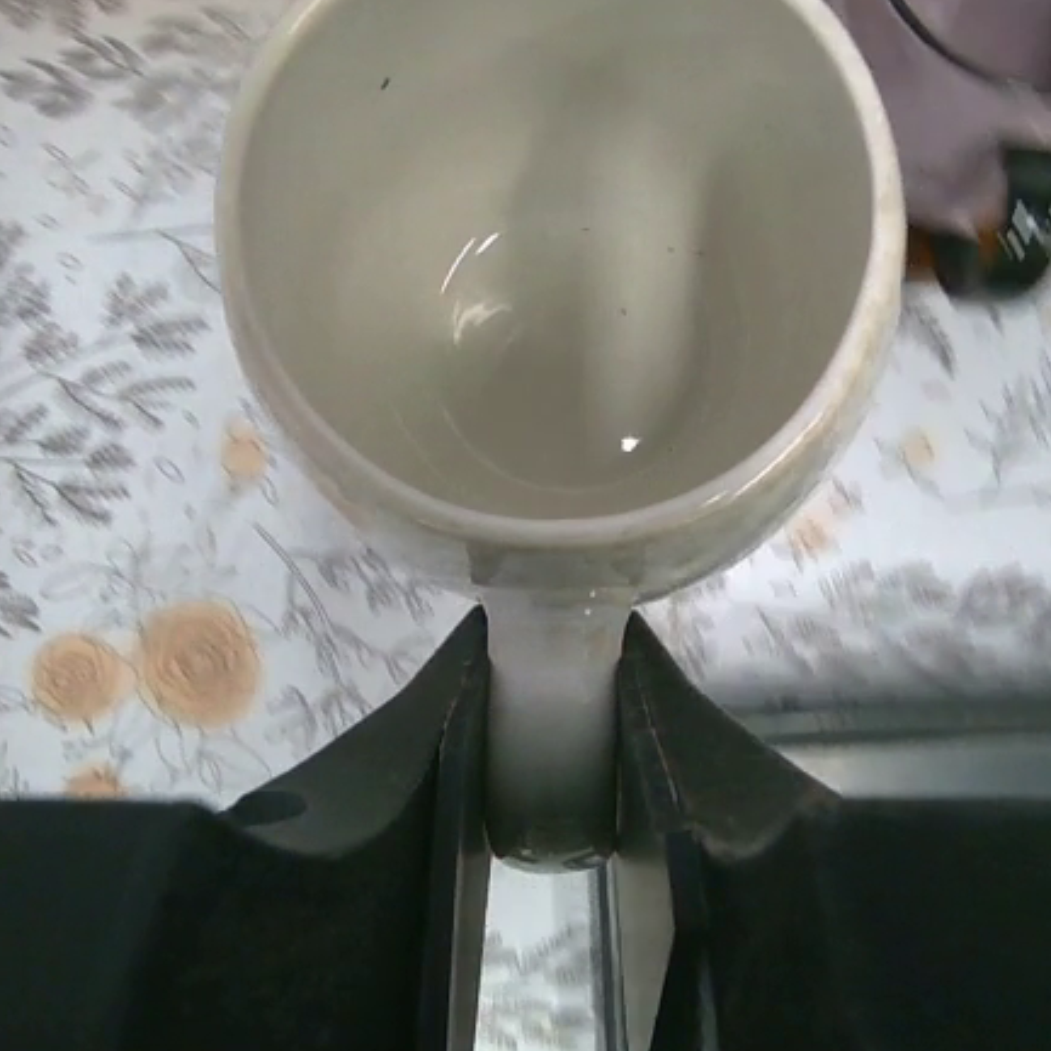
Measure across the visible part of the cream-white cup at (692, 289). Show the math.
Real size ≈ 7.6 cm
Edge pixels: (318, 485), (899, 181)
Apparent size = sqrt((899 - 318)^2 + (485 - 181)^2) = 656 px
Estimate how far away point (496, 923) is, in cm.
28.4
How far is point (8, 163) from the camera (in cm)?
30.5
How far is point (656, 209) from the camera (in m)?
0.148
